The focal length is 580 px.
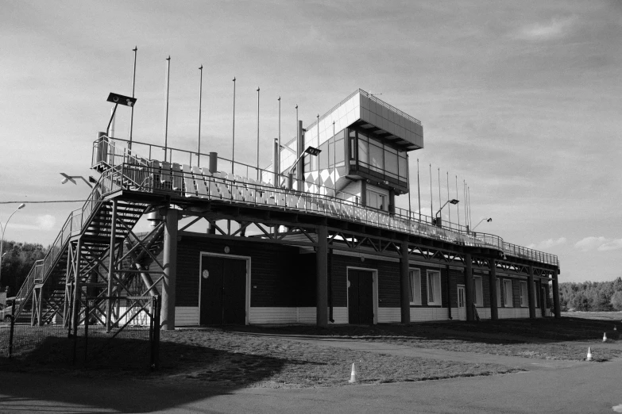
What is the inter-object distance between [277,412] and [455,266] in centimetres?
3164

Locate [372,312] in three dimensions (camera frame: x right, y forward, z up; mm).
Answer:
(3374, 31938, -5806)

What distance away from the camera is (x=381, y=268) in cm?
3297

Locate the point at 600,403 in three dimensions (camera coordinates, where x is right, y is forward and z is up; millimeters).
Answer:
(5164, 10312, -3502)

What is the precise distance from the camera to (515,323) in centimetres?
3772

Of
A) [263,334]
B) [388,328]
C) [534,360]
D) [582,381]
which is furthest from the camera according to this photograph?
[388,328]

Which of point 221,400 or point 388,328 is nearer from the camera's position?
point 221,400

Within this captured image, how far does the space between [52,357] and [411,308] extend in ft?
76.9

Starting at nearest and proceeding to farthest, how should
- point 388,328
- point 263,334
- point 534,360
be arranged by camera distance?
point 534,360, point 263,334, point 388,328

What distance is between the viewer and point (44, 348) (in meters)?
16.7

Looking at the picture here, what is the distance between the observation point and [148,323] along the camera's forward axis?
2150 centimetres

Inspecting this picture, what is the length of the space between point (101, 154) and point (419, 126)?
27911 mm

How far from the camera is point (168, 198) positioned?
803 inches

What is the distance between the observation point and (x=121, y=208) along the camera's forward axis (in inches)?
827

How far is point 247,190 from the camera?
23.5 m

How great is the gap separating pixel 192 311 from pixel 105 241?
4.39 metres

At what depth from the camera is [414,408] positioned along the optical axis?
954cm

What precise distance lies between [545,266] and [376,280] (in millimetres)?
27623

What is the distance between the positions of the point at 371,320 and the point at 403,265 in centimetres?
356

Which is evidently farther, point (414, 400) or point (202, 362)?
point (202, 362)

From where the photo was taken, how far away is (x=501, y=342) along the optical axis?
24.3 metres

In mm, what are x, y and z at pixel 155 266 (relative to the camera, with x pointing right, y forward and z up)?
(-6366, 23672, -2420)

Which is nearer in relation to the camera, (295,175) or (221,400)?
(221,400)
